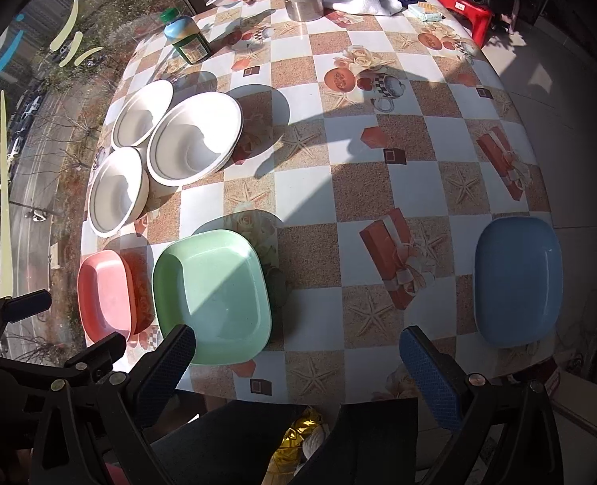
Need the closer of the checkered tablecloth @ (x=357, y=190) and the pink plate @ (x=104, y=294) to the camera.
It's the checkered tablecloth.

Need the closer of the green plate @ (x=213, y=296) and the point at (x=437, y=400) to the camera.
It's the point at (x=437, y=400).

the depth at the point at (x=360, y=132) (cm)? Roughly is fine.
26 cm.

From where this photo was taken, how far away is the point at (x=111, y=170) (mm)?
The point at (x=111, y=170) sits about 283 mm away.

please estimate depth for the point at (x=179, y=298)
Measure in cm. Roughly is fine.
Around 26 cm.

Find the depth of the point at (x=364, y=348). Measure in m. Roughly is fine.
0.23 m or so.

